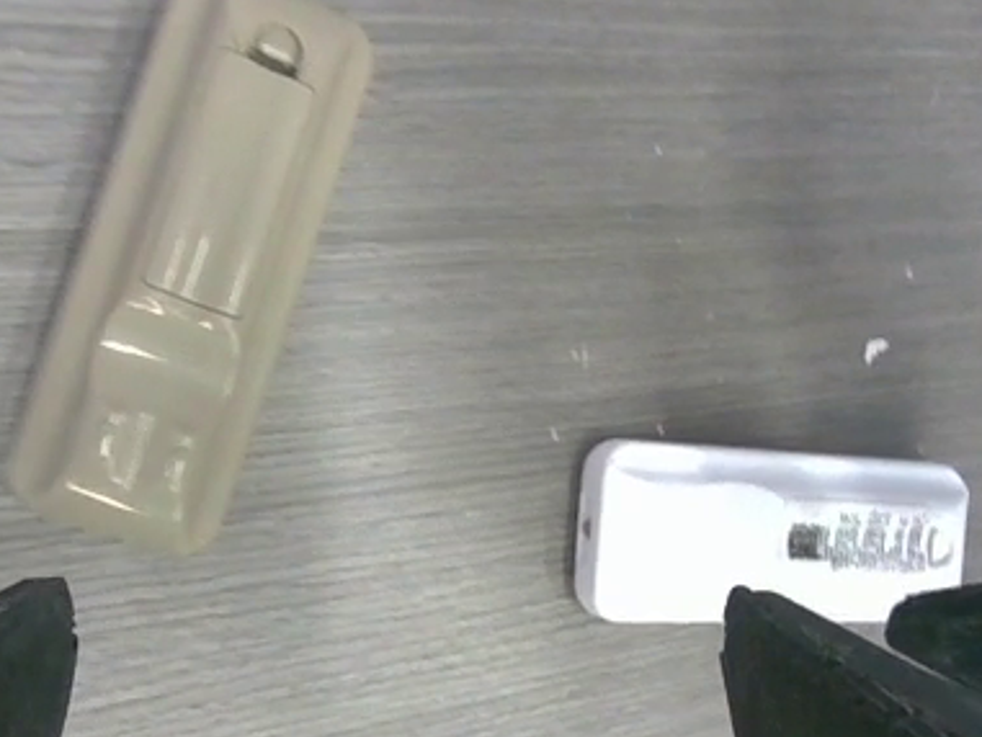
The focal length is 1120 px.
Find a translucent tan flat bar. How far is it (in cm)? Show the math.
Location: (194, 253)
Opposite edges: (89, 222), (298, 293)
Span in pixels = √((298 − 89)² + (293 − 222)²) = 221 px
Physical span ≈ 4.9 cm
Distance = focal length × physical span ÷ span in pixels = 1120 × 4.9 ÷ 221 = 24.8 cm
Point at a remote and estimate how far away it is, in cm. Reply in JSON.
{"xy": [774, 532], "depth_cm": 31.1}
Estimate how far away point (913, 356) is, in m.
0.354
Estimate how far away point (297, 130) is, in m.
0.252
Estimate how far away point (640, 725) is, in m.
0.323
